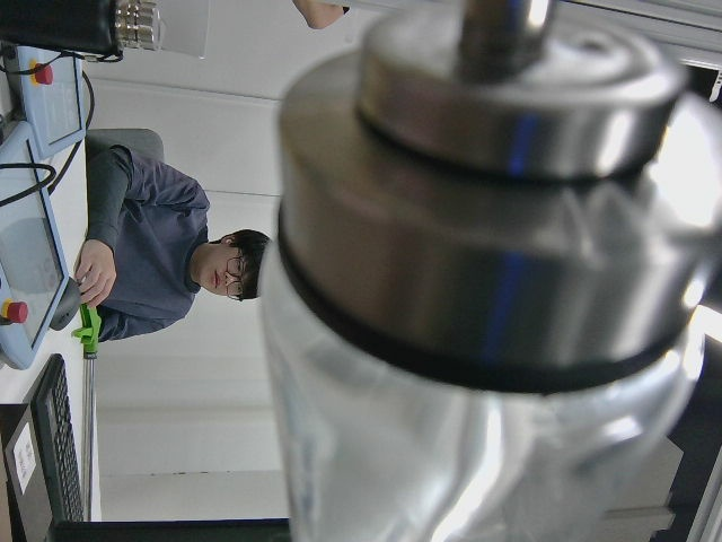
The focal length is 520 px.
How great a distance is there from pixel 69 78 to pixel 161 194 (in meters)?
0.536

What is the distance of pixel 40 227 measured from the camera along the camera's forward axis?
0.781 meters

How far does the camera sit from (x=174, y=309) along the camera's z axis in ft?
4.892

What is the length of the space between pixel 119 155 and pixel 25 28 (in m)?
0.808

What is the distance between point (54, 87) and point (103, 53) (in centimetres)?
32.6

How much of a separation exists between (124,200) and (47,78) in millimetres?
626

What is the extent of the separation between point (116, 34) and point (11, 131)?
0.249 metres

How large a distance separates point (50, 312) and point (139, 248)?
0.573m

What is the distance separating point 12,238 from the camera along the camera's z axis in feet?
2.282

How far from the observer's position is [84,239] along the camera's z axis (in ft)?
3.718

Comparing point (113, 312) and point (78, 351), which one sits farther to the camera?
point (113, 312)

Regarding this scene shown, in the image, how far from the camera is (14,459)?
63.4cm

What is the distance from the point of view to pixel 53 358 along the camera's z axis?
3.065 feet

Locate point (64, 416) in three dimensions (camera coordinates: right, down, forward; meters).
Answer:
(-0.548, 0.270, 0.958)

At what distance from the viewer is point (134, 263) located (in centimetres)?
138.9

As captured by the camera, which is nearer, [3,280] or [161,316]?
[3,280]

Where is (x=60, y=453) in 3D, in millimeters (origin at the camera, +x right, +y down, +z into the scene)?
(-530, 323, 913)

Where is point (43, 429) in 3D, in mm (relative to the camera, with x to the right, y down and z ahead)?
(-524, 263, 854)

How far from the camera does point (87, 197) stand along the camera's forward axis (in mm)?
1195

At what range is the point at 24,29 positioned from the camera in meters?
0.534

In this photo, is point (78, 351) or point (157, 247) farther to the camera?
point (157, 247)

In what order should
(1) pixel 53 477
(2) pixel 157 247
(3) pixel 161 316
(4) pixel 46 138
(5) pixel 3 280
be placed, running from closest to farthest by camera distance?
(5) pixel 3 280 < (4) pixel 46 138 < (1) pixel 53 477 < (2) pixel 157 247 < (3) pixel 161 316

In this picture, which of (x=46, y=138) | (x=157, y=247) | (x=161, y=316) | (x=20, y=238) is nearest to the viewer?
(x=20, y=238)
